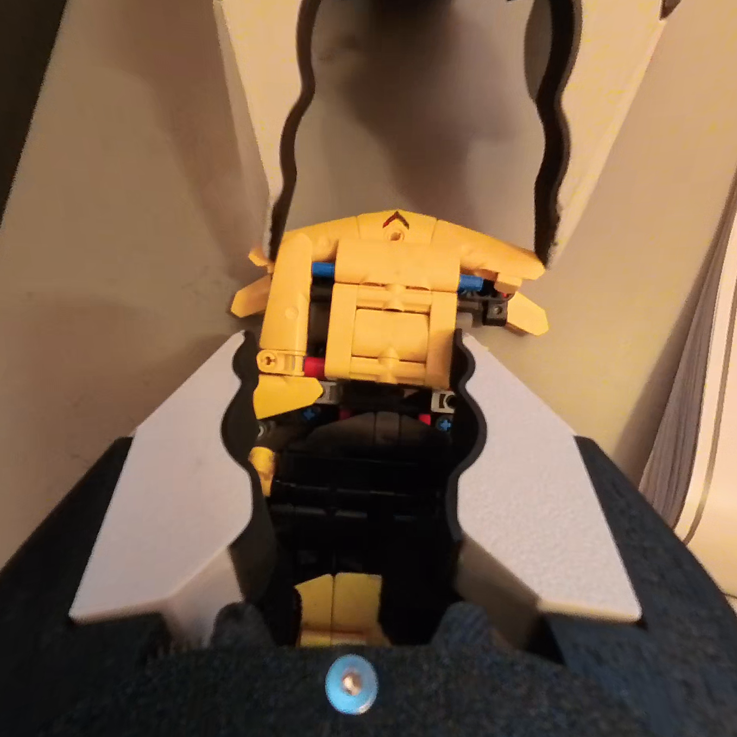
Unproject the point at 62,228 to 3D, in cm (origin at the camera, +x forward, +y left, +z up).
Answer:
(18.1, 12.7, 5.8)

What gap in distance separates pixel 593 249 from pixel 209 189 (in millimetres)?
158

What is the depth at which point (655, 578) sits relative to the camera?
64 millimetres

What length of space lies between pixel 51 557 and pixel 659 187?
8.86 inches

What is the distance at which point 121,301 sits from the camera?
0.181 m

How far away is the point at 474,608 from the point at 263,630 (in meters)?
0.029

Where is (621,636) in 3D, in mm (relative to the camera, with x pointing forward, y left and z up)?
(57, -33, -35)

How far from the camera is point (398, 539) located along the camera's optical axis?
13.9 cm

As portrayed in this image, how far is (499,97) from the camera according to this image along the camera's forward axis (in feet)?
0.592

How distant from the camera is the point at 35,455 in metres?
0.181

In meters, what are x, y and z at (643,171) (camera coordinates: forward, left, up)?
(0.180, -0.110, 0.078)

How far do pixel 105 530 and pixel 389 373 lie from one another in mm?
88

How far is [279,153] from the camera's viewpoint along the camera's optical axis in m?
0.120

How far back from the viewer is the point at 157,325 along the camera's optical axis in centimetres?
18.1

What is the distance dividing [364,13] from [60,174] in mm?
140

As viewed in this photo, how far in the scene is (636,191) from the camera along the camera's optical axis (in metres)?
0.180

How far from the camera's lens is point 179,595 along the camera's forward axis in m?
0.061

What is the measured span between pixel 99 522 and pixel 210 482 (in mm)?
18
